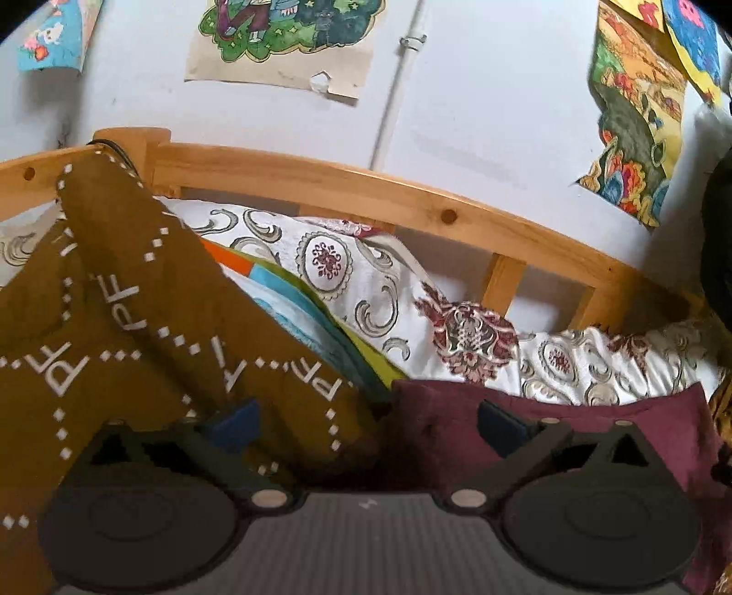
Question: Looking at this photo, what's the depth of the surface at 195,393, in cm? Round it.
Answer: 16 cm.

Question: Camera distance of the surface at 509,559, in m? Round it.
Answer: 0.04 m.

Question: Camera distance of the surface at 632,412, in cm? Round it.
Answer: 27 cm.

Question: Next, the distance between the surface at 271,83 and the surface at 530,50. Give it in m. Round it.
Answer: 0.38 m.

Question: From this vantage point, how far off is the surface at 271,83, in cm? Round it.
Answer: 36 cm.

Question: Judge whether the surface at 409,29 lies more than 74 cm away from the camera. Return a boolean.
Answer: False

